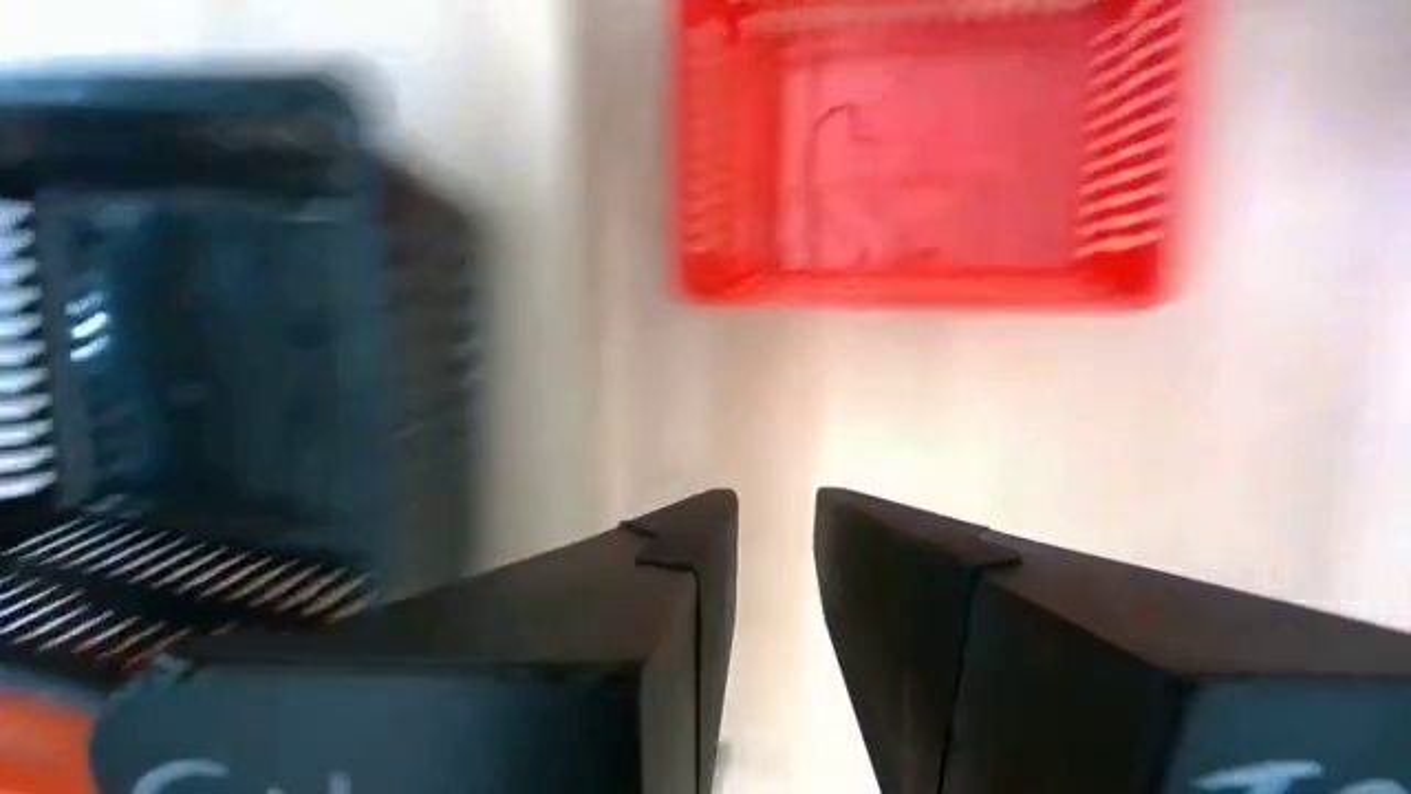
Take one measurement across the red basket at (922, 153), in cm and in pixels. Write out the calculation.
Actual span: about 17.8 cm
Edges: (673, 154), (1182, 154)
Span in pixels = 1182 - 673 = 509 px
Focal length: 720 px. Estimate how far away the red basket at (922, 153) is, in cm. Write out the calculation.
Distance = focal length * actual span / span in pixels = 720 * 17.8 / 509 = 25.2 cm
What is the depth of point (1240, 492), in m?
0.25
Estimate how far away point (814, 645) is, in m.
0.29
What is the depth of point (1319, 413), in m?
0.24
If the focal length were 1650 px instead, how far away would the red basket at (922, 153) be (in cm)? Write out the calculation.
Distance = focal length * actual span / span in pixels = 1650 * 17.8 / 509 = 57.7 cm
